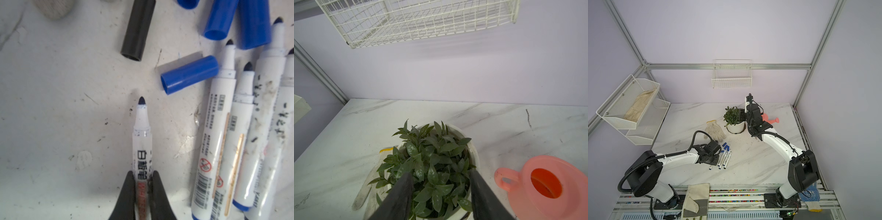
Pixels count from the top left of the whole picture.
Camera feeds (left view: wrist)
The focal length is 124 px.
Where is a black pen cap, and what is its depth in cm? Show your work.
Pixel: (138, 28)
Edges: (127, 25), (148, 31)
Apparent size = √((148 − 127)² + (31 − 25)²) = 22 px
Real size ≈ 1.3 cm
Depth = focal length × real size ÷ apparent size = 124 × 1.3 ÷ 22 = 7.3 cm
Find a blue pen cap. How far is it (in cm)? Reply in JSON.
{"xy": [190, 74], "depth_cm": 7.8}
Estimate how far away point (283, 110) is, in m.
0.084
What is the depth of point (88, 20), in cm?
8.1
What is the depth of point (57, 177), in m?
0.101
